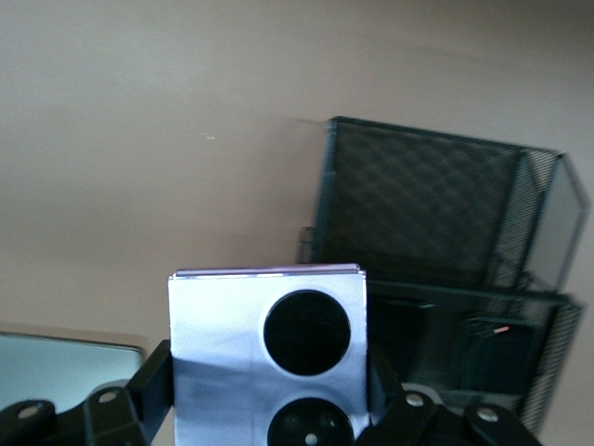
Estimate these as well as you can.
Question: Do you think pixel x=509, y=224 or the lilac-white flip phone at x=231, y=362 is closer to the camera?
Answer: The lilac-white flip phone at x=231, y=362 is in front.

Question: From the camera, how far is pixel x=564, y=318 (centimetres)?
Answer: Approximately 33.9 centimetres.

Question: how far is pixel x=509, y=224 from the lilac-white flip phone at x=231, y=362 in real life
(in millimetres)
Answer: Best guess: 427 millimetres.

